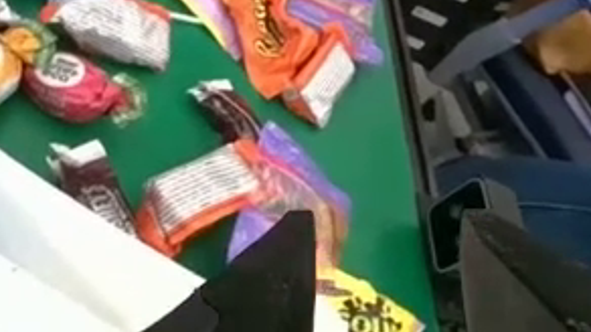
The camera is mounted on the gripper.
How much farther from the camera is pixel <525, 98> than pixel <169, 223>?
881 millimeters.
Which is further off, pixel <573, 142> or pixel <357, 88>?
Pixel <573, 142>.
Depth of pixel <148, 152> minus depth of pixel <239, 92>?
-54 millimeters.
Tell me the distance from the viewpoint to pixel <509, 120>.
1229 millimeters.
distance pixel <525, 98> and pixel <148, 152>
981 millimeters.
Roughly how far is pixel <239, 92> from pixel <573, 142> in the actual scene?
907 millimeters.
